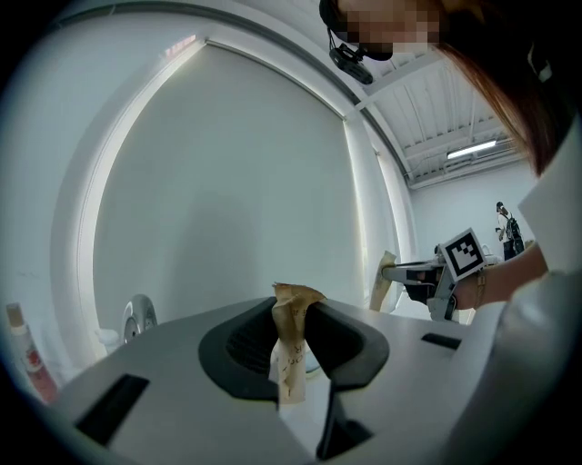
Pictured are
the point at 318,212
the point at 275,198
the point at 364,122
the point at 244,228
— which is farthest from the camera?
the point at 364,122

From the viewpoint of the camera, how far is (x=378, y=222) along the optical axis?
1131mm

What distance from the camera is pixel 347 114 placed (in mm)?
1352

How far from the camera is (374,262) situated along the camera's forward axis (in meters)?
1.126

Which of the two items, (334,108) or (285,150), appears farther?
(334,108)

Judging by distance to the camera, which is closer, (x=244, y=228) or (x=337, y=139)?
(x=244, y=228)

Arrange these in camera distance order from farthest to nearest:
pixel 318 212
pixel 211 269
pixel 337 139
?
1. pixel 337 139
2. pixel 318 212
3. pixel 211 269

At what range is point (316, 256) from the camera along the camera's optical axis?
73.4cm

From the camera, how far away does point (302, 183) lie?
748 millimetres

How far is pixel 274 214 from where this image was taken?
60.6 cm

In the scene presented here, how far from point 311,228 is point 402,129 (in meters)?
2.827

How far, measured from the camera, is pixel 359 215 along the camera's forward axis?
1.156 m

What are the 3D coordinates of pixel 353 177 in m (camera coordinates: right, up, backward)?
(0.590, 0.509, -1.197)

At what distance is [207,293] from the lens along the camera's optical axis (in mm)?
395

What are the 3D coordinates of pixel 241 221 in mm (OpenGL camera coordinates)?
(-191, 37, -510)

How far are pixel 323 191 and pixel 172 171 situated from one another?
2.601 ft

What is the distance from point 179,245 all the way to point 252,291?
304mm

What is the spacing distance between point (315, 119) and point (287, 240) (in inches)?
42.43

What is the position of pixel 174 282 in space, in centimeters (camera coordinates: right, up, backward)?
(-36.6, -16.3, -33.8)

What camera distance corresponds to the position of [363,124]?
1295 mm

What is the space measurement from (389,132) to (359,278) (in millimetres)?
2349

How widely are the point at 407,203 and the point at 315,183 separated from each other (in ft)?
9.911

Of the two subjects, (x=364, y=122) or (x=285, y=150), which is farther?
(x=364, y=122)
